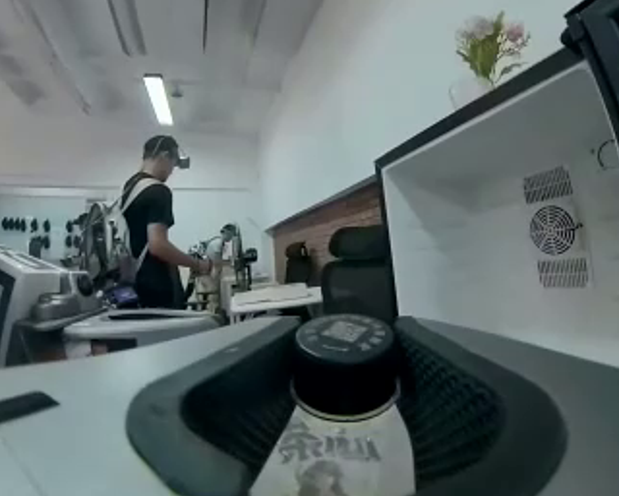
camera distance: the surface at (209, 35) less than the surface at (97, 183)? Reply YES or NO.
YES

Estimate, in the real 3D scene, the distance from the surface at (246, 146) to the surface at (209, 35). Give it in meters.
2.13 metres

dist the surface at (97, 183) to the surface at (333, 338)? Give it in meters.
5.23 metres

